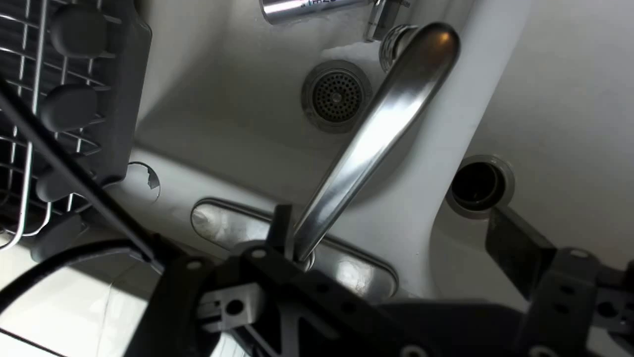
Prompt: I'd like to know which is nearer the camera: the surface at x=375, y=251 or the surface at x=479, y=140.
Response: surface at x=375, y=251

Prompt: I'd like to know which is nearer the camera: the surface at x=210, y=200 or the surface at x=478, y=246.
Response: surface at x=210, y=200

Prompt: Find the depth of the surface at x=578, y=155. Use meters. Leave out the unit.
Response: 0.598

Prompt: How far does the camera sit from the surface at x=550, y=156? Use meters. Leave out the unit.
Response: 0.605

Prompt: The surface at x=547, y=189 is how far from the camera? Use meters. Leave out the unit.
Response: 0.619

Prompt: The surface at x=550, y=156 to the surface at x=210, y=200, how far? Use meters. Leave out the unit.
Response: 0.546

Prompt: Checking: how far is the surface at x=547, y=189 from the surface at x=375, y=251? Use meters. Leave out the unit.
Response: 0.390

